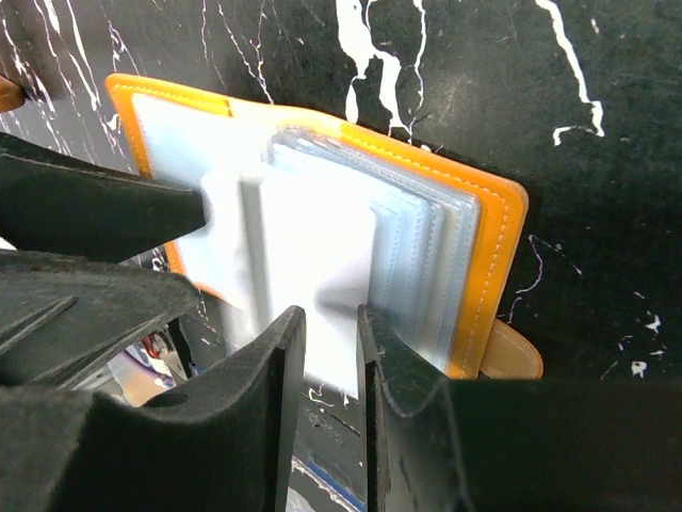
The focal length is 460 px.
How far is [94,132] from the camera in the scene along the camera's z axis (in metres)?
0.291

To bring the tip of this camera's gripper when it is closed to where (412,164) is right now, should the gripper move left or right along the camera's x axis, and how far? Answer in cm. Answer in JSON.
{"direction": "right", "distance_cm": 2.3}

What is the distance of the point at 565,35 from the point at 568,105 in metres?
0.013

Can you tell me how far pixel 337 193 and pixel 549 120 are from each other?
5.8 centimetres

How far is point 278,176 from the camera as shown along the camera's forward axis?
0.144 m

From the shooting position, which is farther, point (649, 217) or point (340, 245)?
point (340, 245)

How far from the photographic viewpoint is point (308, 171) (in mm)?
135

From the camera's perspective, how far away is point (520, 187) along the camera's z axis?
0.106 metres

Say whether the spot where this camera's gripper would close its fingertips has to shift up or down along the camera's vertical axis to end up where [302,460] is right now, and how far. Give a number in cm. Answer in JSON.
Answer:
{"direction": "down", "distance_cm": 11.2}

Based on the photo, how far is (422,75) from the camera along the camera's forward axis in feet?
0.368

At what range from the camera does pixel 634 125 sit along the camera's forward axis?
8.5 cm

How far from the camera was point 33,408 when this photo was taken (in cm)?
3.3

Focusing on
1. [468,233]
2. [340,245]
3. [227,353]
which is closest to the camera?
[468,233]

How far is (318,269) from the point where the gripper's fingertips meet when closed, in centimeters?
1.6

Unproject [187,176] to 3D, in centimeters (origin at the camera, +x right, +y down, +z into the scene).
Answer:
(-5.9, -3.0, 17.9)

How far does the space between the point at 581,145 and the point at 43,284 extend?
5.73 inches

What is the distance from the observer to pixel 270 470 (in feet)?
0.327

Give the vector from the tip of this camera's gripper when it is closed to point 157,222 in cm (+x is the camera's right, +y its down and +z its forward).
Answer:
(-6.9, -3.2, 3.6)

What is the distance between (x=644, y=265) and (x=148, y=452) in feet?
0.321

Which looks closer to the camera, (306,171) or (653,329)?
(653,329)

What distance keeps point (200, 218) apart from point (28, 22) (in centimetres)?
21.1

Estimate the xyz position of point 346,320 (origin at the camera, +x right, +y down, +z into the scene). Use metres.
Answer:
(0.002, 0.022, 0.157)

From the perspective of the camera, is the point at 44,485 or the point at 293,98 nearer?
the point at 44,485

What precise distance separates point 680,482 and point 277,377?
0.089m

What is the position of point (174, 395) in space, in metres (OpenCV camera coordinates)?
(-0.028, 0.023, 0.077)

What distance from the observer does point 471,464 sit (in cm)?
3.5

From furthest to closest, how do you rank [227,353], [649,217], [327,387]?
[227,353], [327,387], [649,217]
